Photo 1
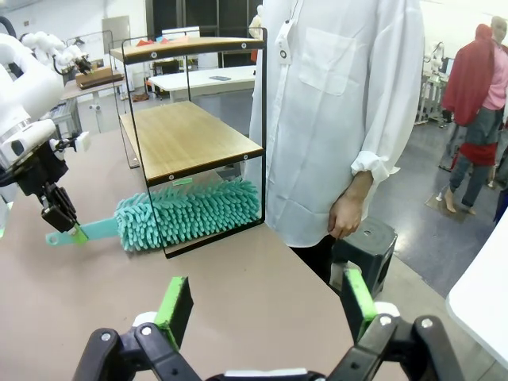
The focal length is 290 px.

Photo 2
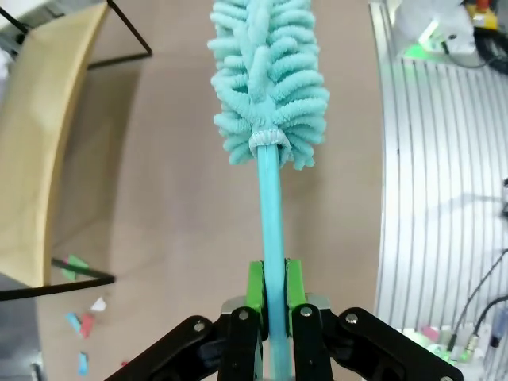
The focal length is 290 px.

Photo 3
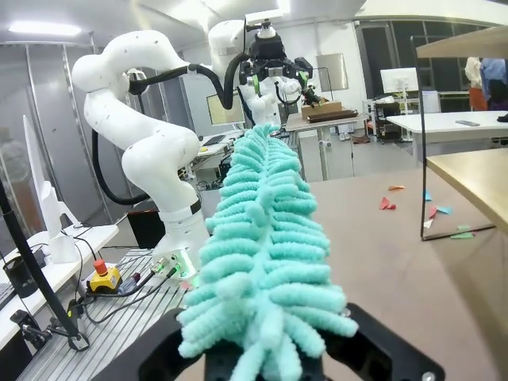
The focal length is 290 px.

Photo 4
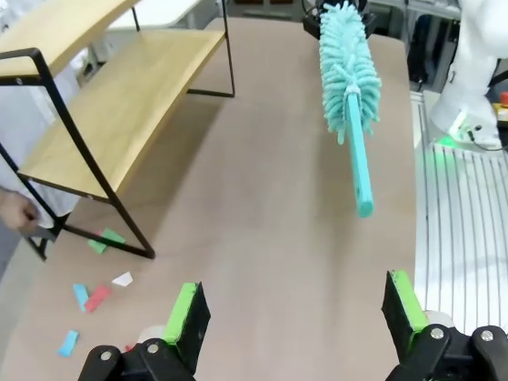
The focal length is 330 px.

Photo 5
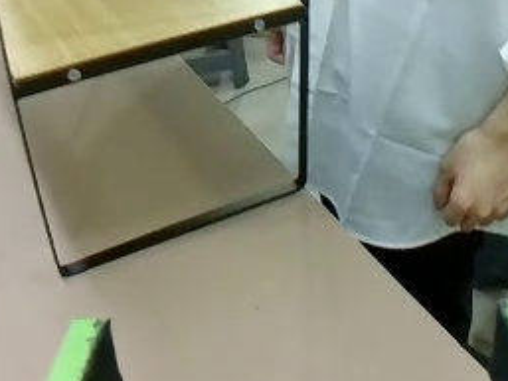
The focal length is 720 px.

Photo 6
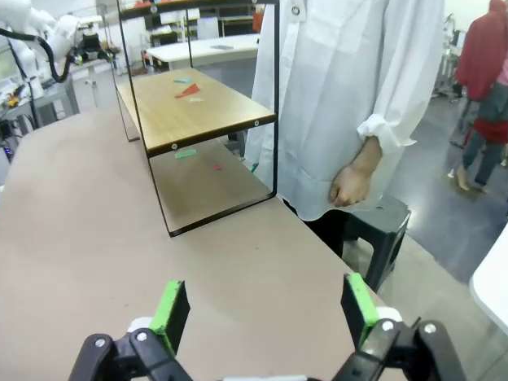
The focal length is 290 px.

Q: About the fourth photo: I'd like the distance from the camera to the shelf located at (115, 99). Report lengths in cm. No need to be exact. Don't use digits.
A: Forty-eight centimetres.
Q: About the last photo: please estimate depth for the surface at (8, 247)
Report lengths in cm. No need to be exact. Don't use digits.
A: Forty-three centimetres.
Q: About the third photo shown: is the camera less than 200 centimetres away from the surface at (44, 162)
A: No.
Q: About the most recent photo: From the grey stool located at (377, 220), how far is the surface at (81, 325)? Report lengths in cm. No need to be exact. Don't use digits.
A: One hundred nine centimetres.
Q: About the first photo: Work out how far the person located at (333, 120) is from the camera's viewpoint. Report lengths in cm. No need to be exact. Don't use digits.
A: Fifty-three centimetres.
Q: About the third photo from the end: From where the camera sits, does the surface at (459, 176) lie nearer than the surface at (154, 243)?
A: No.
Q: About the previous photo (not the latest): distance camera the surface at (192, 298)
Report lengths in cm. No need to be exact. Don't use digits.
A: Forty-nine centimetres.
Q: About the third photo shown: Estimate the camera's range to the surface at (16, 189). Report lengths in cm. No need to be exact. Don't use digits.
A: Two hundred thirty-five centimetres.
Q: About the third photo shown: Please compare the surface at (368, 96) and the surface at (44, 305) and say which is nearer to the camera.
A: The surface at (44, 305).
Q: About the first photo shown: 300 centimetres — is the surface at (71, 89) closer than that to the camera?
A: Yes.
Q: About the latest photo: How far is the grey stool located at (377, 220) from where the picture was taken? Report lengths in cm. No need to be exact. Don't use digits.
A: One hundred twelve centimetres.
